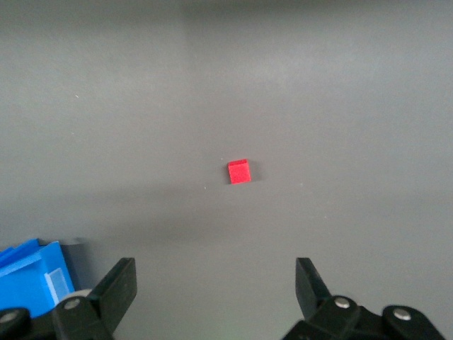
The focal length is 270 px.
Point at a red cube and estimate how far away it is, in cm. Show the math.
Pixel: (238, 168)
Opposite edges: (237, 160), (241, 183)
Span in pixels = √((241 - 237)² + (183 - 160)²) = 23 px
Real span ≈ 4.4 cm
Distance = focal length · real span / span in pixels = 270 · 4.4 / 23 = 51.7 cm
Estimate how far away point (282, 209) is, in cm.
55.3
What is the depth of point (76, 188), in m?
0.545
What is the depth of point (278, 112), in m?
0.507
